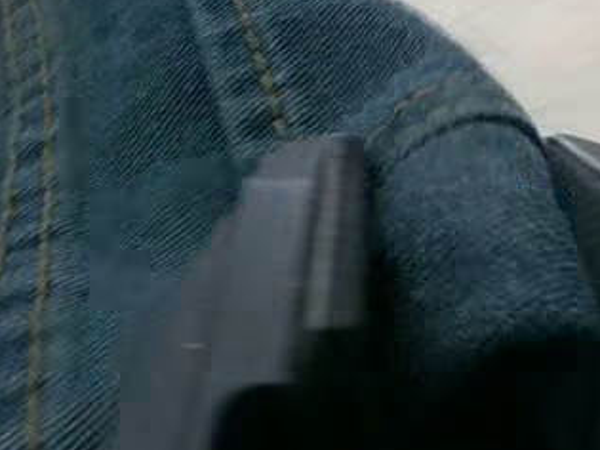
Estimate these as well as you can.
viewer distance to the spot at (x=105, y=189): 4.5 inches
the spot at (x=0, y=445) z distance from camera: 3.2 inches
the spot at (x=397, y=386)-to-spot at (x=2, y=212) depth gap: 1.8 inches
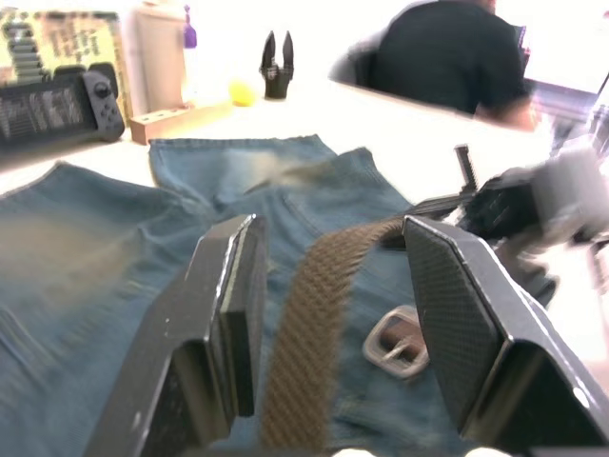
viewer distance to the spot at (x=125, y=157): 20.0 inches
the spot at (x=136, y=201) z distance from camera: 15.5 inches
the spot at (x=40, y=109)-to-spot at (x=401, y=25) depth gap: 21.8 inches
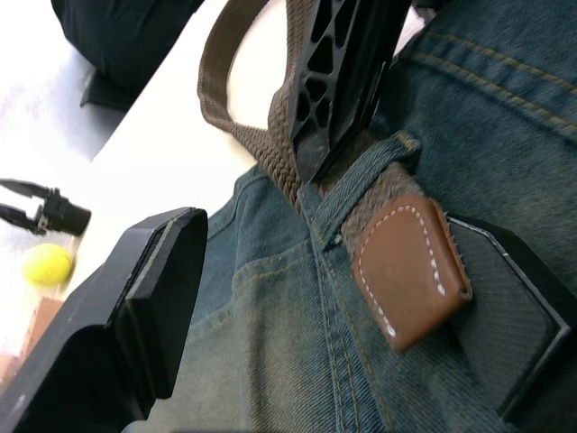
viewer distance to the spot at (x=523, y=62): 4.2 inches
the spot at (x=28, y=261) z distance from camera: 19.5 inches
